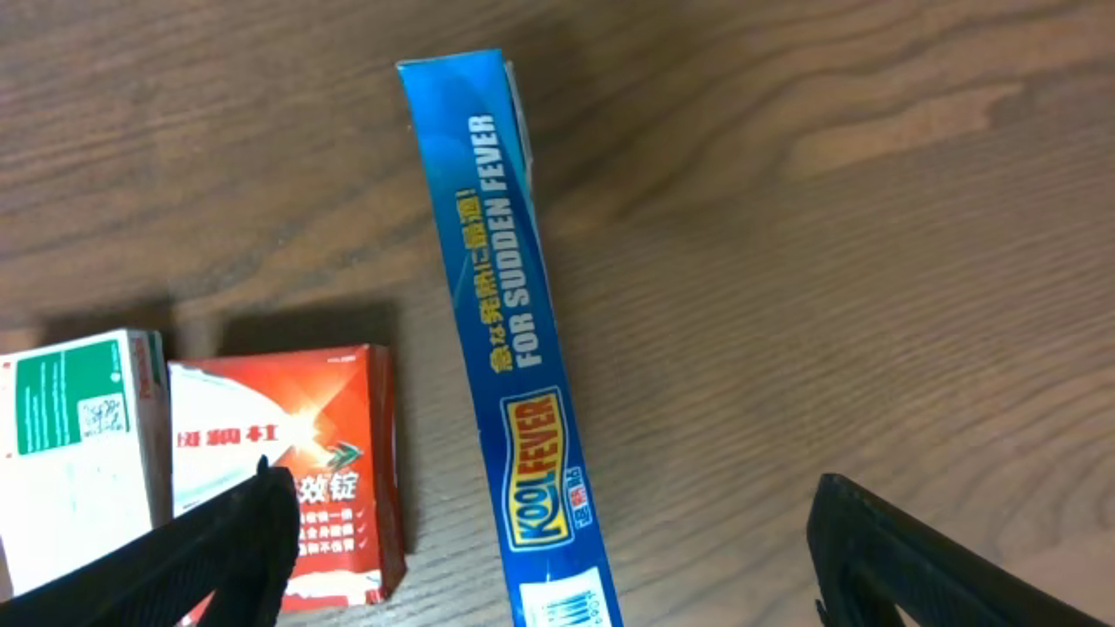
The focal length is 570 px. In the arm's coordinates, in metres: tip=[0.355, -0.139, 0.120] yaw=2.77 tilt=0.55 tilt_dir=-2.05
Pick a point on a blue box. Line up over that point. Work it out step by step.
Blue box: at (471, 129)
Spot straight below the gripper: (543, 487)
Gap right in the image ≈ -0.017 m
Gap up in the image ≈ 0.080 m
Image right, in the arm's axes = (cos(yaw), sin(yaw)) = (cos(2.77), sin(2.77)) = (-0.932, 0.363)
Image up, in the arm's axes = (-sin(yaw), cos(yaw)) = (-0.363, -0.932)
Move = gap right × image right + gap up × image up = -0.017 × (-0.932, 0.363) + 0.080 × (-0.363, -0.932) = (-0.013, -0.081) m
Target = tip + move = (0.355, -0.139) + (-0.013, -0.081) = (0.342, -0.220) m
Length of the move = √((-0.013)² + (-0.081)²) = 0.082 m
Lined up to begin with (within 0.02 m)? 0.082 ≥ 0.02, so no
